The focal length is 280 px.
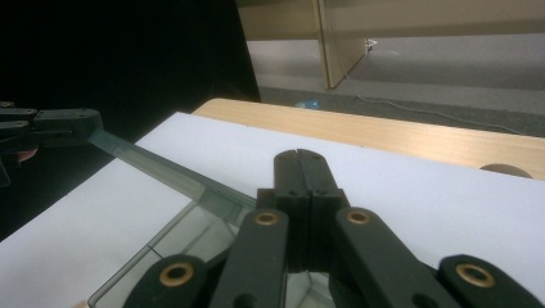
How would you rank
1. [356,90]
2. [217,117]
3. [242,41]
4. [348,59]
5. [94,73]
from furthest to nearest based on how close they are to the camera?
[348,59] > [356,90] > [242,41] > [94,73] > [217,117]

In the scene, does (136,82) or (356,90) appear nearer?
(136,82)

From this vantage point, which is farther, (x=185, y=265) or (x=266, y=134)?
(x=266, y=134)

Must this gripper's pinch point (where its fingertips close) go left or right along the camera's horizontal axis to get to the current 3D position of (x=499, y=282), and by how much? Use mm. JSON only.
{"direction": "right", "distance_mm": 33}

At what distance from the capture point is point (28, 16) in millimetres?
697

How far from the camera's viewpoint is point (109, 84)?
87.9 cm

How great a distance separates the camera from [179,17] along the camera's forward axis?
1042 mm

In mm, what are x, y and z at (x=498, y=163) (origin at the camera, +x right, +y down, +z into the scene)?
(258, 11, 317)

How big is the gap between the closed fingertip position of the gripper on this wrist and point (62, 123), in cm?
18.6

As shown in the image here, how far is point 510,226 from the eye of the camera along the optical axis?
0.242 meters

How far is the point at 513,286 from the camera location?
0.166ft

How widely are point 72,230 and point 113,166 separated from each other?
0.129m

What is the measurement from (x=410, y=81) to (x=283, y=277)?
184.1 centimetres

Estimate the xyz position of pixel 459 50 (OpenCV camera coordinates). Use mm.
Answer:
(1205, -664, 1784)

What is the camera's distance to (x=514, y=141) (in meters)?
0.336

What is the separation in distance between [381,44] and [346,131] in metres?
2.001

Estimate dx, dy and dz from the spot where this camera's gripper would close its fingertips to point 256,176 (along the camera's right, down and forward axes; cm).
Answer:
(-3.0, 2.4, 25.8)

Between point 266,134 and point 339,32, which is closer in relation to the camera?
point 266,134

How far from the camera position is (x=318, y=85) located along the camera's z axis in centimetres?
185.9

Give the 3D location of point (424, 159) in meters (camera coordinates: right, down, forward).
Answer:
(0.177, 0.007, 0.322)

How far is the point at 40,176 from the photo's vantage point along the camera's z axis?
0.728 m

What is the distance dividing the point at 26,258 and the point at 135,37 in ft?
2.588

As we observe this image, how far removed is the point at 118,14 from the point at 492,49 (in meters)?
2.019

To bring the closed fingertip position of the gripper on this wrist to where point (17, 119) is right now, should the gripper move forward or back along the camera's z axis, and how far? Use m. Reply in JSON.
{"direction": "forward", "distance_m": 0.087}

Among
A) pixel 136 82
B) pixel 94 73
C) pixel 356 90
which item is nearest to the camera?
pixel 94 73

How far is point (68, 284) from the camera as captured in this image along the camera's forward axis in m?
0.308

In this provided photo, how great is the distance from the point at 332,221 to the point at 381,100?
163.4 centimetres
